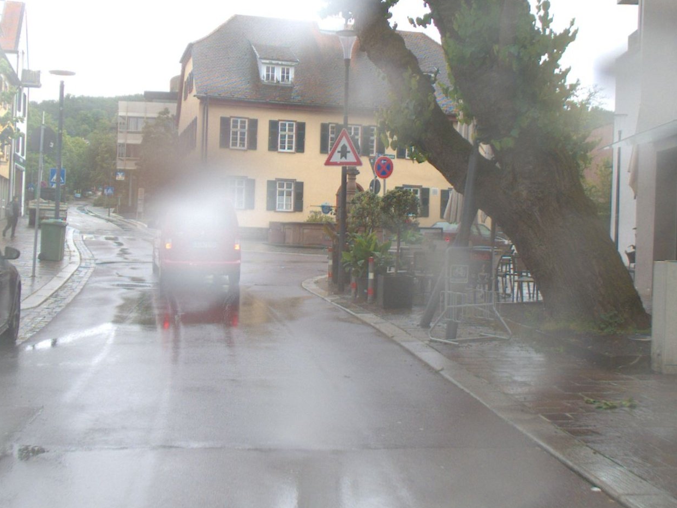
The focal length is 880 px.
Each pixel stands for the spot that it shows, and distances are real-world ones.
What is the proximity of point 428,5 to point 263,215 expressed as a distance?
120 ft

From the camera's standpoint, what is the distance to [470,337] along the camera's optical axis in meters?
11.2

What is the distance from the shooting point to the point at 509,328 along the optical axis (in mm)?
12079

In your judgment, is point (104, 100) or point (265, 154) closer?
point (104, 100)

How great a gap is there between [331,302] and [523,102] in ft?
20.9

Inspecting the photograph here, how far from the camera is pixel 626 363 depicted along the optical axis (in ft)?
30.6

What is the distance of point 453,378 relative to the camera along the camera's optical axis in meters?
8.67

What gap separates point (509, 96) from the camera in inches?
408

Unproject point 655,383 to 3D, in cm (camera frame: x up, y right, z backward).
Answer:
(-116, 297, -847)

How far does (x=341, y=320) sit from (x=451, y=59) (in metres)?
4.43

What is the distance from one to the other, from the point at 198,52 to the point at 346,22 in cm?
3698

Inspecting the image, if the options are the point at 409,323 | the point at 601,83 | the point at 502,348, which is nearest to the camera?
the point at 502,348

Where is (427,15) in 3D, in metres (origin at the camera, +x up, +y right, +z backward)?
(2.90, 1.14, -11.21)

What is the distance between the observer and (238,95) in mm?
46403

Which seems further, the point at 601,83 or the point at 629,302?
the point at 601,83

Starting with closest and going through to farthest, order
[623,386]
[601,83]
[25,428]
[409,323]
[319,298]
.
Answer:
1. [25,428]
2. [623,386]
3. [409,323]
4. [319,298]
5. [601,83]

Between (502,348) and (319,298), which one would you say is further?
(319,298)

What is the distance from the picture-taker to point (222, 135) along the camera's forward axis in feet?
153

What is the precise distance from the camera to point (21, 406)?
7059 millimetres

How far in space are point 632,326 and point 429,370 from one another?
3.08 m

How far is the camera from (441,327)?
1221 cm

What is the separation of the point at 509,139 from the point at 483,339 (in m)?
2.40

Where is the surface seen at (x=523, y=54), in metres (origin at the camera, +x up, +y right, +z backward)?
(2.09, 2.03, -9.72)
